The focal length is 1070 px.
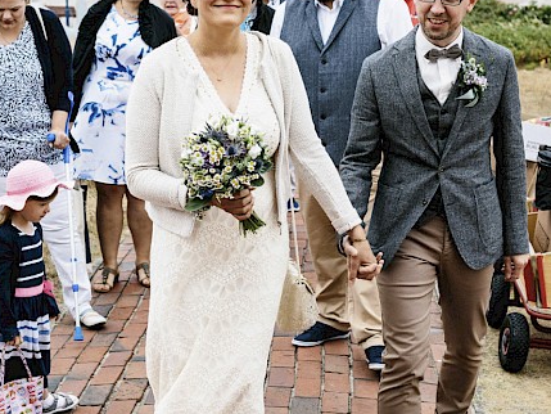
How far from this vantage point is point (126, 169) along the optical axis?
3.73 meters

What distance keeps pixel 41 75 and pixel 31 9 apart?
38 centimetres

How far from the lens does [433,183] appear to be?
156 inches

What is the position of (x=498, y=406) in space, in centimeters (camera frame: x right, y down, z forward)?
(107, 96, 524)

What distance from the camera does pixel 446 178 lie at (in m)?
3.95

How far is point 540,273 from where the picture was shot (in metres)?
5.48

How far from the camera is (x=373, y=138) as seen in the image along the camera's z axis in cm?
404

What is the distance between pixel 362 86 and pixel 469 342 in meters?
1.07

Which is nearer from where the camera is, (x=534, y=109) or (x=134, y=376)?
(x=134, y=376)

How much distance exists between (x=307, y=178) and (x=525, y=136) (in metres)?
3.37

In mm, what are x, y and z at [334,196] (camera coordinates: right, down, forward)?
(210, -40, 3846)

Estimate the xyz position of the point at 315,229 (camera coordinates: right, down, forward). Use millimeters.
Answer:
(208, 117, 5669)

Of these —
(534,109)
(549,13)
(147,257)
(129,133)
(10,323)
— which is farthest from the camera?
(549,13)

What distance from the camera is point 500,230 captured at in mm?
4049

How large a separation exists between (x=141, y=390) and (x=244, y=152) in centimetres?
221

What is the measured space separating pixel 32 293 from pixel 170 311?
114 centimetres

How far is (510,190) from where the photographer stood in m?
4.09

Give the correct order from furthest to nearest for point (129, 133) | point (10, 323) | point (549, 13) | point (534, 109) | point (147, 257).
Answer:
1. point (549, 13)
2. point (534, 109)
3. point (147, 257)
4. point (10, 323)
5. point (129, 133)

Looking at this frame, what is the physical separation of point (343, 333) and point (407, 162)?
6.89 ft

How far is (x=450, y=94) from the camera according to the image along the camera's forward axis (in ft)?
12.9

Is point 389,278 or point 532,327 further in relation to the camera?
point 532,327

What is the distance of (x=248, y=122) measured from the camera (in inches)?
141

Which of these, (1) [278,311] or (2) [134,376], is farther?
(2) [134,376]
